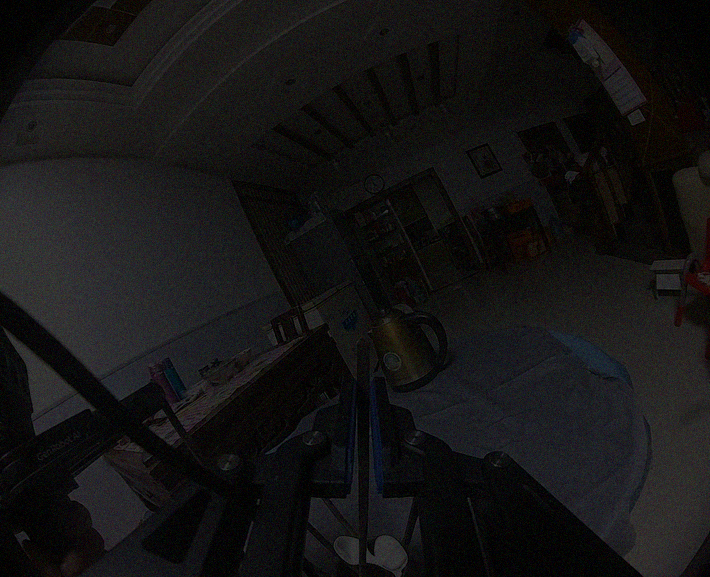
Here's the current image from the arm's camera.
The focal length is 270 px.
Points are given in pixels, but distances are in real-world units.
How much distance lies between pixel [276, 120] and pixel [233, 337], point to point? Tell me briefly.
About 2.19 m, straight-line.

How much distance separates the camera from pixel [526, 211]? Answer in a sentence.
The camera is 3.40 m from pixel [526, 211].

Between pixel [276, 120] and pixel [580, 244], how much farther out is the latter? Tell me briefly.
Around 0.69 m deeper.

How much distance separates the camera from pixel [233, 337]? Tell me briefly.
Estimated at 2.02 m.

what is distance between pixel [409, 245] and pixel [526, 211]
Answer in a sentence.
That's roughly 2.21 m.

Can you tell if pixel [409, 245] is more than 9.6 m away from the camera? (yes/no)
No

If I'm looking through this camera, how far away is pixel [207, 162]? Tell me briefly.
About 2.21 m.

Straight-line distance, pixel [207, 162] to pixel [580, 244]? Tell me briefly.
Best guess: 4.86 m.

